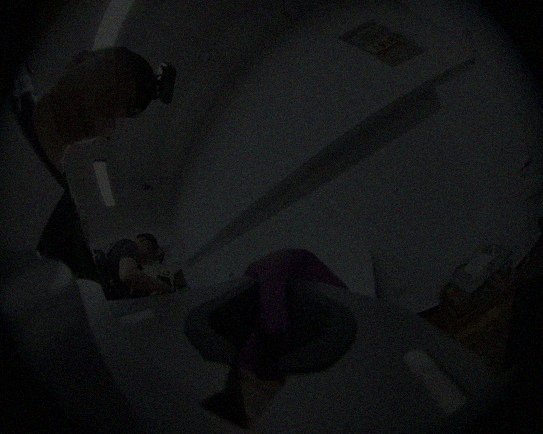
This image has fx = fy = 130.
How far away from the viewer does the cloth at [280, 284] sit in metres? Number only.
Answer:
0.093
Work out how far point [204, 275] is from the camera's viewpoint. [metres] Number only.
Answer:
2.385
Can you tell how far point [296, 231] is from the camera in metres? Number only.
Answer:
1.033
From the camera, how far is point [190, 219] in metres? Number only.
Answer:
2.054
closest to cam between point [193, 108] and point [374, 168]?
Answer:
point [374, 168]
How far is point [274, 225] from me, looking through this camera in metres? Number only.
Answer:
1.169
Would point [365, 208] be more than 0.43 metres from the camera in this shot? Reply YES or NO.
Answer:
YES
